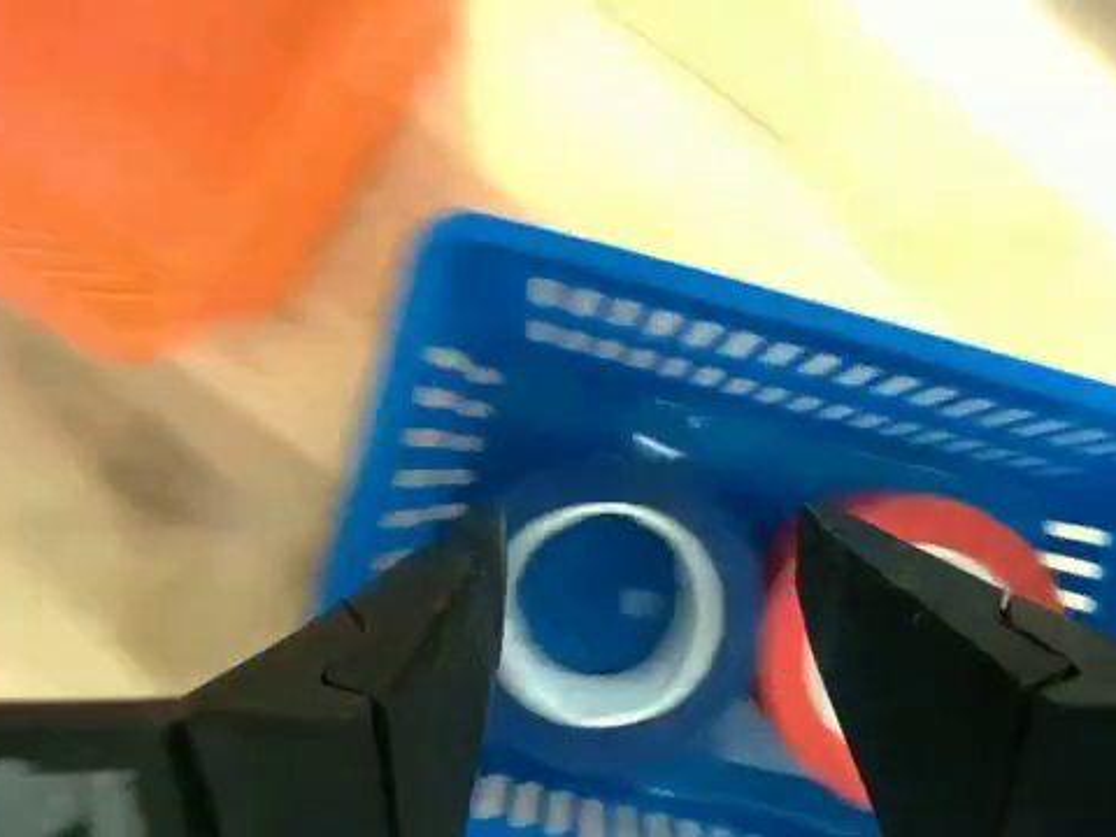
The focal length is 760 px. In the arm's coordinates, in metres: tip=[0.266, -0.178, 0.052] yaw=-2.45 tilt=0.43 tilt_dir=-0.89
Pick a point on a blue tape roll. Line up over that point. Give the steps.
Blue tape roll: pixel (612, 610)
Where the gripper would land: (648, 525)
Offset right in the picture ≈ -0.007 m
Offset up in the picture ≈ -0.021 m
Picture right, in the arm's axes = (cos(yaw), sin(yaw)) = (cos(-2.45), sin(-2.45)) = (-0.770, -0.638)
Picture up, in the arm's axes = (-sin(yaw), cos(yaw)) = (0.638, -0.770)
Move = offset right × picture right + offset up × picture up = -0.007 × (-0.770, -0.638) + (-0.021) × (0.638, -0.770) = (-0.008, 0.021) m
Goal = tip + move = (0.266, -0.178) + (-0.008, 0.021) = (0.258, -0.157) m
Length of the move = √((-0.008)² + 0.021²) = 0.022 m
Lined up before the move (within 0.02 m)? 0.022 ≥ 0.02, so no
